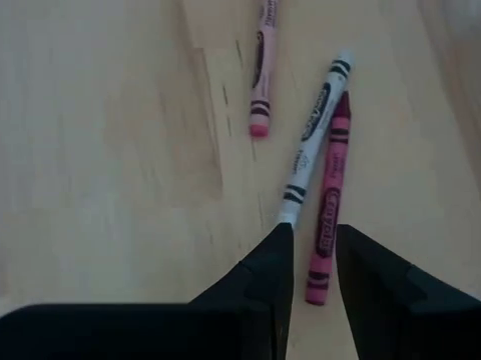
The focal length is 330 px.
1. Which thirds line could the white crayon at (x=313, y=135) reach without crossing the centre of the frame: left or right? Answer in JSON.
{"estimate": "right"}
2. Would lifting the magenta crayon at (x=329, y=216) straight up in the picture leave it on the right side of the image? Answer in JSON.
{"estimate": "yes"}
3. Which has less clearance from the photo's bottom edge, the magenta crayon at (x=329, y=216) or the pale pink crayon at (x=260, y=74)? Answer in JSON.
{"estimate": "the magenta crayon"}
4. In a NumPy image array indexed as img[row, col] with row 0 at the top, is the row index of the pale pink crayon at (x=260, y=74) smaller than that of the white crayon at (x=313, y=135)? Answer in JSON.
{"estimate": "yes"}
